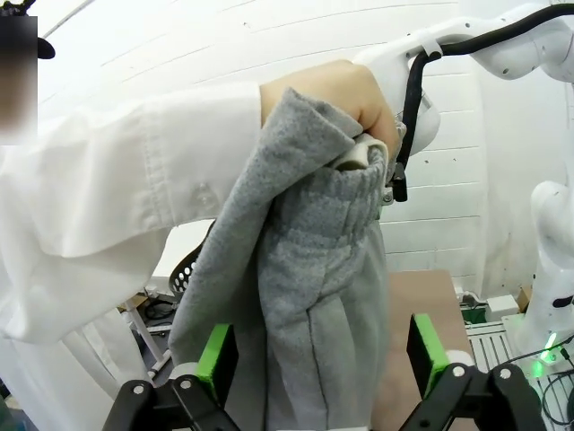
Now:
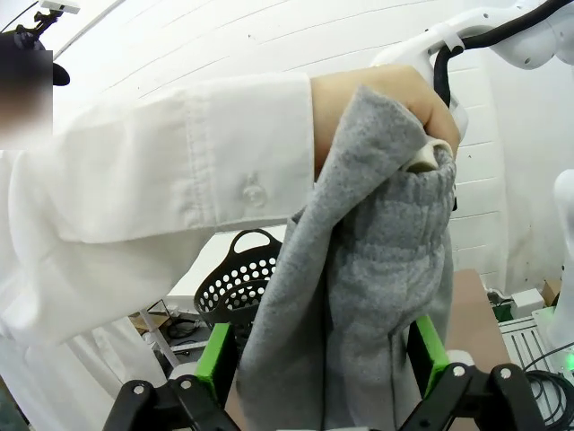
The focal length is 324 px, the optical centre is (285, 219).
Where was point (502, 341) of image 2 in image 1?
[470, 343]
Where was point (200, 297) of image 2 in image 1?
[175, 278]
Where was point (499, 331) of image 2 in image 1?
[466, 333]
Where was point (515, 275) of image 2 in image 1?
[492, 280]
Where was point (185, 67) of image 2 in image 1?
[178, 51]
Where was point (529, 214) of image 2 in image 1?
[509, 221]
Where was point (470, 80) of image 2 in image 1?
[460, 84]
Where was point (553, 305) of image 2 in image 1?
[524, 312]
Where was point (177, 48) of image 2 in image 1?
[172, 31]
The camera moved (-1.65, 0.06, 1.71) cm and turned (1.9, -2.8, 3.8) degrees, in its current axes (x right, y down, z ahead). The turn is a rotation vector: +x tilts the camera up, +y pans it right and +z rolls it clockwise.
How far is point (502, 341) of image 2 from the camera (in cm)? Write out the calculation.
In image 1: (470, 343)
Lens distortion: too large to triangulate
Estimated depth ≈ 47.8 cm
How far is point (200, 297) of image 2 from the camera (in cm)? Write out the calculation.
In image 1: (175, 278)
Lens distortion: too large to triangulate
Estimated depth ≈ 62.6 cm
